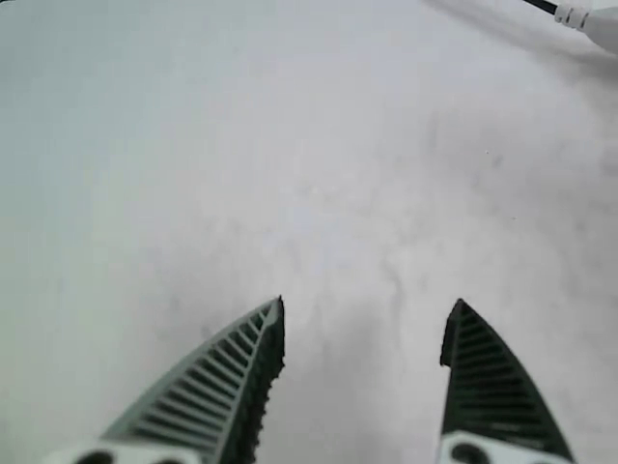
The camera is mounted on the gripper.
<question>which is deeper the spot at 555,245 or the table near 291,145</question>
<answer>table near 291,145</answer>
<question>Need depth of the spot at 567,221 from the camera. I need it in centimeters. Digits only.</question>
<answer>17.0</answer>
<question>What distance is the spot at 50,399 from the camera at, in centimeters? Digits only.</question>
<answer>20.9</answer>
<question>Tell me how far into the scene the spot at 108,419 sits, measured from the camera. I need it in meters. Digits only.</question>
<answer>0.195</answer>
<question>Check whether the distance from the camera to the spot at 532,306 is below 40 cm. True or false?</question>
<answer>True.</answer>
